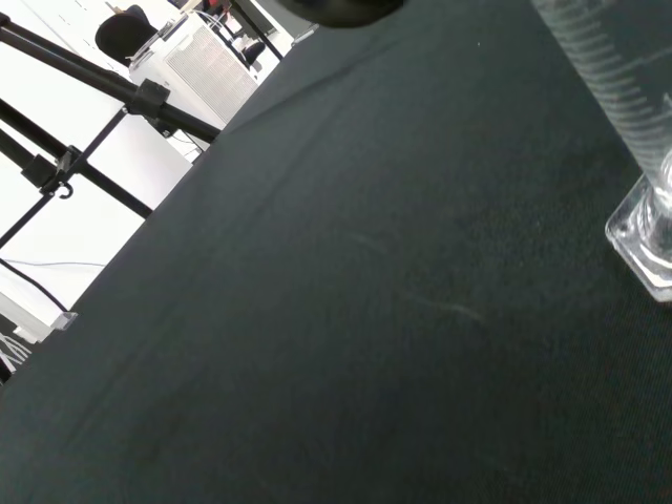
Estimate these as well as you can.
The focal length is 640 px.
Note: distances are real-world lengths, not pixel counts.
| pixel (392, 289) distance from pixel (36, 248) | 215.9 centimeters. |
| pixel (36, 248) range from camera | 215.1 centimeters. |
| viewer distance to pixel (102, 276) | 60.7 centimeters. |
